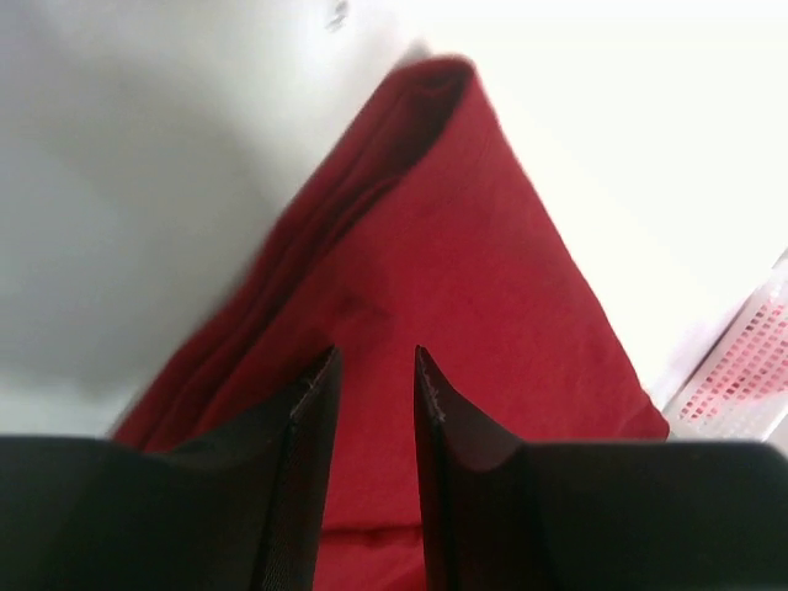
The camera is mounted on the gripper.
how far is the red cloth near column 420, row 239 away from the gripper tips
Measure in mm. Answer in JSON. -> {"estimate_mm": 39}
